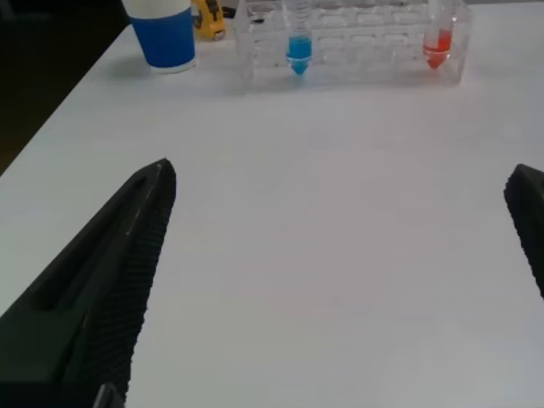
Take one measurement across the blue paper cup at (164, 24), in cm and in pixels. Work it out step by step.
Physical size ~ 6.3 cm
Opposite edges: (133, 27), (190, 23)
Apparent size = sqrt((190 - 133)**2 + (27 - 23)**2) = 57 px
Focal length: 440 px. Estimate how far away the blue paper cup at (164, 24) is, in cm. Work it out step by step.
Depth = focal length * physical size / apparent size = 440 * 6.3 / 57 = 48.6 cm
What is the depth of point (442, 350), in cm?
23.8
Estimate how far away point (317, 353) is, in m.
0.241
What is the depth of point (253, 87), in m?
0.475
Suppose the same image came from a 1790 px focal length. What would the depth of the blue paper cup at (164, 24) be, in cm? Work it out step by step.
Depth = focal length * physical size / apparent size = 1790 * 6.3 / 57 = 197.8 cm
